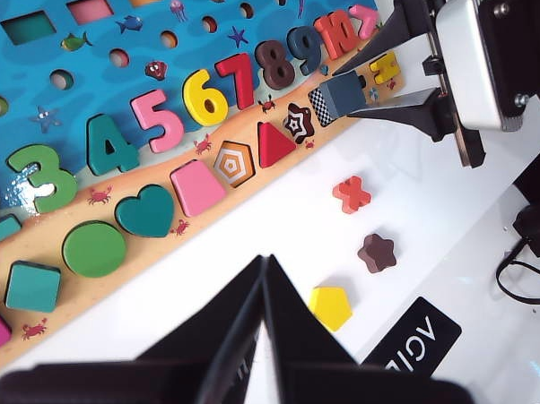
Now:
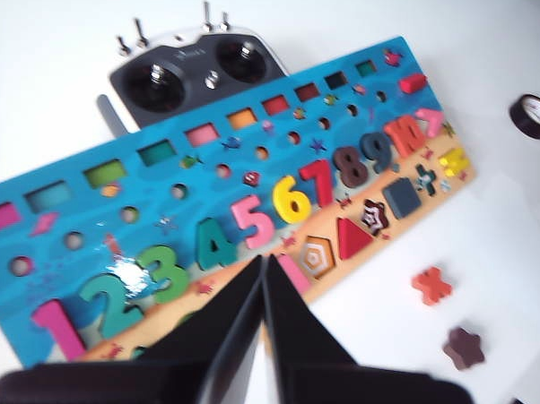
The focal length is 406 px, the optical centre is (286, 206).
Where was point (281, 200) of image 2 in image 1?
[193, 98]
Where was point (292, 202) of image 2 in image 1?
[207, 101]
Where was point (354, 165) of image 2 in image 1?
[279, 63]
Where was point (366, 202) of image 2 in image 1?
[291, 106]
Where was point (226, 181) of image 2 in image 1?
[123, 70]
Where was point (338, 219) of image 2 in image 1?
[259, 124]
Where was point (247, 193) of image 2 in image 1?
[150, 87]
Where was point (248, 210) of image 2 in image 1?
[153, 108]
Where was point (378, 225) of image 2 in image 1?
[303, 132]
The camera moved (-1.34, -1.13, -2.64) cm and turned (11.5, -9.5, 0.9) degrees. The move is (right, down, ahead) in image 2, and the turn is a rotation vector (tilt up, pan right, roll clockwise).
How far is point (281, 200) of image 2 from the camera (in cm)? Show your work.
In image 1: (193, 98)
Lens distortion: small
With the camera's turn undone = (193, 98) rotated by (-11.5, 9.5, -0.9) degrees = (263, 184)
Shift in x = 263 − 281 = -18 px
Pixels from centre = 263 − 286 = -23 px
Depth = (focal length × move right − pixels from centre × move ahead) / shift = (406 × (-1.34) − (-23) × (-2.64)) / (-18) = (-544.04 − 60.72) / (-18) = -604.76 / (-18) = 33.6 cm
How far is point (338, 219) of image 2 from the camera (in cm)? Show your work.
In image 1: (259, 124)
Lens distortion: small
With the camera's turn undone = (259, 124) rotated by (-11.5, 9.5, -0.9) degrees = (326, 207)
Shift in x = 326 − 338 = -12 px
Pixels from centre = 326 − 286 = 40 px
Depth = (focal length × move right − pixels from centre × move ahead) / shift = (406 × (-1.34) − 40 × (-2.64)) / (-12) = (-544.04 − (-105.6)) / (-12) = -438.44 / (-12) = 36.5 cm
